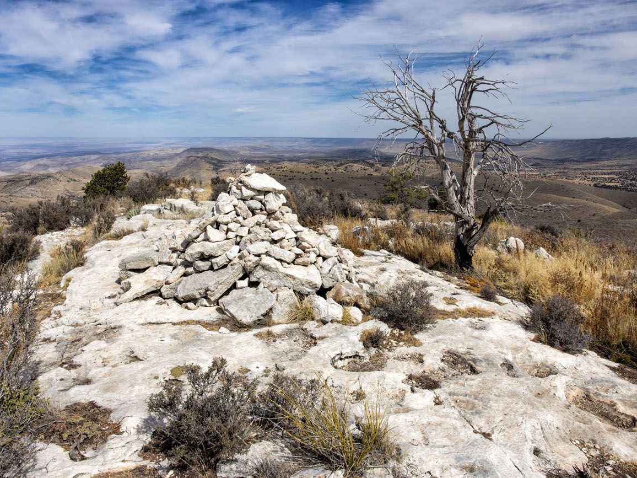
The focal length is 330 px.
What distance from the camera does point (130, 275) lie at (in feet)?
20.2

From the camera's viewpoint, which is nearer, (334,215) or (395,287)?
(395,287)

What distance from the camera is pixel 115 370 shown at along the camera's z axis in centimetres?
373

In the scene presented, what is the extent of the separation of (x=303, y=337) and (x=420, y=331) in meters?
1.67

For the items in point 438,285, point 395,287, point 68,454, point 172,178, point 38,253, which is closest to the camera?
point 68,454

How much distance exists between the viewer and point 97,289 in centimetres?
612

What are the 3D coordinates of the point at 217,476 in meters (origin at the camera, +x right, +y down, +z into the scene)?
(-0.77, 1.81, 2.50)

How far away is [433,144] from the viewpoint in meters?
8.15

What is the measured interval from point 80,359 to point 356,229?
295 inches

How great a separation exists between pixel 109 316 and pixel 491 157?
27.4ft

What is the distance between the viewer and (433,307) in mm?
5322

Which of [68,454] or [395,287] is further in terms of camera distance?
[395,287]

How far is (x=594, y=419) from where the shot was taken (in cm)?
319

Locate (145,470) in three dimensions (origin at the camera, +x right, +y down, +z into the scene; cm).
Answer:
(-132, 176, 248)

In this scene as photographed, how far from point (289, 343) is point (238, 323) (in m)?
1.05

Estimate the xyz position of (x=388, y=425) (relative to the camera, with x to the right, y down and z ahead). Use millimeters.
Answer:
(630, 1683, 2994)

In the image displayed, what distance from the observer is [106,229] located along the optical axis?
943 centimetres

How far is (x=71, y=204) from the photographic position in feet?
40.7

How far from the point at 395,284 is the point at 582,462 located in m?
3.60

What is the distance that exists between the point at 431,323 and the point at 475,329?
1.97 ft

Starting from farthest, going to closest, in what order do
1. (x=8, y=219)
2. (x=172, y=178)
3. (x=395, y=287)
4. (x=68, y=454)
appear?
(x=172, y=178)
(x=8, y=219)
(x=395, y=287)
(x=68, y=454)

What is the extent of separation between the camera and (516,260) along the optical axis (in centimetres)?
731

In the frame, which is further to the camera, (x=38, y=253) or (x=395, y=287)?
(x=38, y=253)
